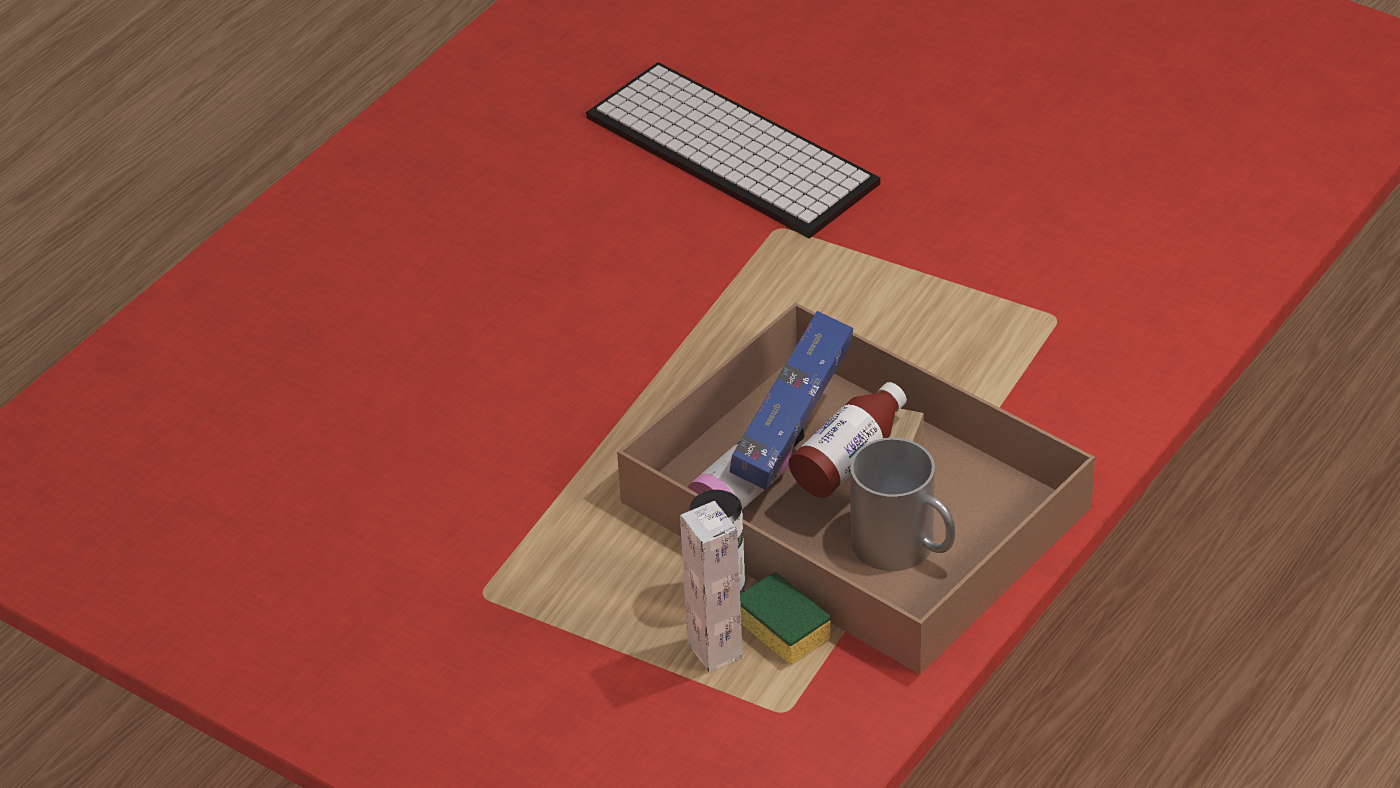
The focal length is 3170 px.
Roughly how far is the box seen at x=711, y=586 from the keyboard seen at x=734, y=149 in the actual scene?
Answer:
83 cm
quick q: the box seen at x=711, y=586 farther from cam than the keyboard seen at x=734, y=149? Answer yes or no.
Answer:
no
Could you estimate how far the surface at x=766, y=130 is from the camera?
Answer:
382 cm
Please verify whether the lens is less than 160 cm from the bottle seen at x=844, y=440. Answer yes or no.
Answer:
no
camera to the surface at x=1063, y=609 distance pls
Answer:
423 cm
Check whether the distance from the camera to the surface at x=457, y=340 exceeds 680 cm. Answer yes or no.
Answer:
no
Which is closer to where the photo was taken from, the surface at x=811, y=386 or the surface at x=194, y=23?
Answer:
the surface at x=811, y=386
